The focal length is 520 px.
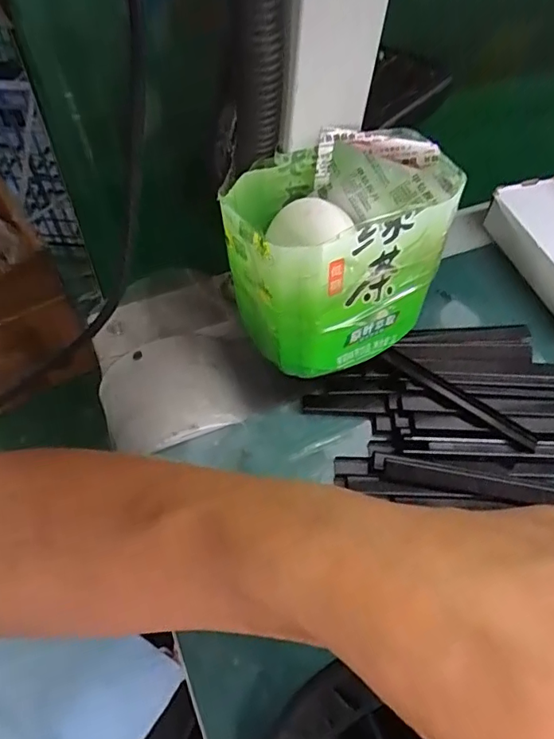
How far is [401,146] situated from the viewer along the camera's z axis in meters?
0.25

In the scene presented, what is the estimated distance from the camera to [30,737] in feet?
1.10

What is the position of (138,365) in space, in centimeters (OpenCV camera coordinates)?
(-8.8, -0.2, 33.5)

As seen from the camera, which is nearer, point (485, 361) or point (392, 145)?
point (392, 145)

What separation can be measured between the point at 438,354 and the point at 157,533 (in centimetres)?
23.4

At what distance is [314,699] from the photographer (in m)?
0.19

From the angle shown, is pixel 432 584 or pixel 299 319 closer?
pixel 432 584

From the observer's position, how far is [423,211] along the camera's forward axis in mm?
232

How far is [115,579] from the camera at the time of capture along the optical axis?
0.17 meters

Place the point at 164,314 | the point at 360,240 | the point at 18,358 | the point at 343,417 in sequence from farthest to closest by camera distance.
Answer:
the point at 18,358
the point at 164,314
the point at 343,417
the point at 360,240

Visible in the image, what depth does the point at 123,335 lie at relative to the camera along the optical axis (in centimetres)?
34.1

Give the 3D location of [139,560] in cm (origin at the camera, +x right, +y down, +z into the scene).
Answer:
(-4.4, 6.0, 16.6)

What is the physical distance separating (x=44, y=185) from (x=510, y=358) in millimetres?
1539

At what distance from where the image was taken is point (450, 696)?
112 millimetres

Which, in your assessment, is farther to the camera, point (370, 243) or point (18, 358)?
point (18, 358)

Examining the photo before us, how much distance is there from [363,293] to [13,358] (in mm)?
979

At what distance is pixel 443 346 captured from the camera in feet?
1.13

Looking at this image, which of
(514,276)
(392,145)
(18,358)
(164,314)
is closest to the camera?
(392,145)

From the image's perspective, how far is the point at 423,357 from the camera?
0.33 metres

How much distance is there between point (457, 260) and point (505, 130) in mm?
350

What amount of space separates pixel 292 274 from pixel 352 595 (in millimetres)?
141

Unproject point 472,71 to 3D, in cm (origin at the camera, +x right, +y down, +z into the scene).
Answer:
(21.3, -32.6, 57.2)

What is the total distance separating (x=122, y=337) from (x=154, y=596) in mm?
204
